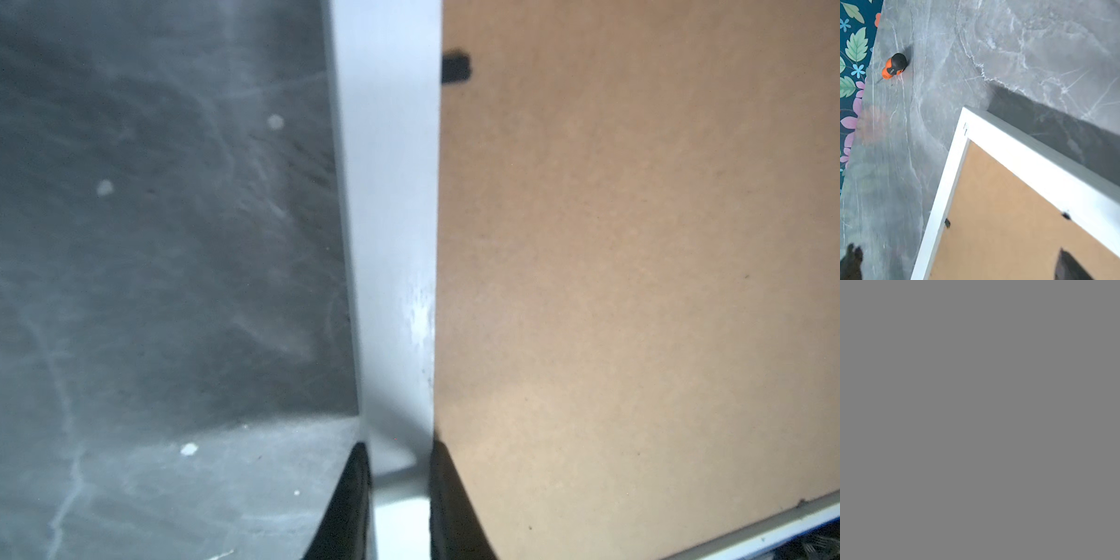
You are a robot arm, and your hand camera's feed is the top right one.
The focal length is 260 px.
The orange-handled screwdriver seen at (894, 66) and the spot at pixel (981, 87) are 18.8 cm apart.
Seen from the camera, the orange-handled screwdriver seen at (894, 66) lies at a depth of 36.6 cm.
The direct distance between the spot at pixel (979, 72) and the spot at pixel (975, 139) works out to 7.3 cm.
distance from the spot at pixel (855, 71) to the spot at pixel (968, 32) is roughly 46.9 cm
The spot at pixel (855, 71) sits 62.0 cm from the camera.
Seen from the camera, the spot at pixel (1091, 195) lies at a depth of 12.6 cm.
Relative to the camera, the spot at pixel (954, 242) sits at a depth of 21.9 cm.
